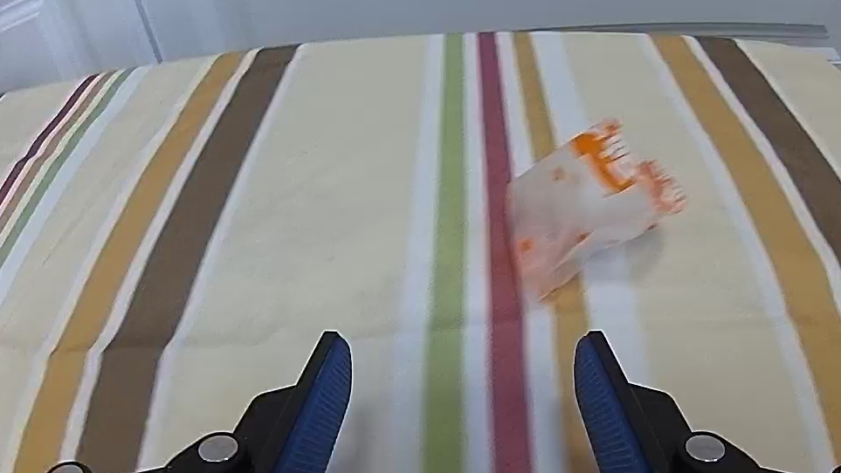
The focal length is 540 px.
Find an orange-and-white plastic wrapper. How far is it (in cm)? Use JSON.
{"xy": [582, 202], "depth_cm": 16.2}
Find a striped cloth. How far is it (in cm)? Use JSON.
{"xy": [115, 257], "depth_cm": 21.0}
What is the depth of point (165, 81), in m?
0.32
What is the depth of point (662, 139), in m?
0.24
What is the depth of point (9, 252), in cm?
21.5
